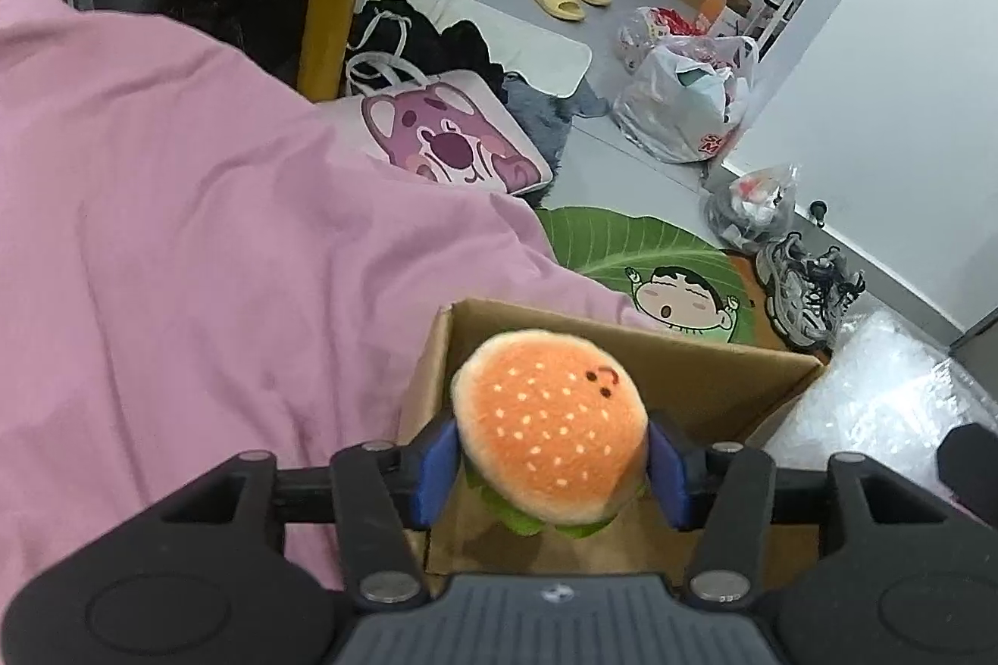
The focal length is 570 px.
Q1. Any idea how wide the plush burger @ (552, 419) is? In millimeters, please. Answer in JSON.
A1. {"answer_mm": 45}

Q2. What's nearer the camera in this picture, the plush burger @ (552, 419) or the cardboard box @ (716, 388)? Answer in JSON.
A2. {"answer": "plush burger"}

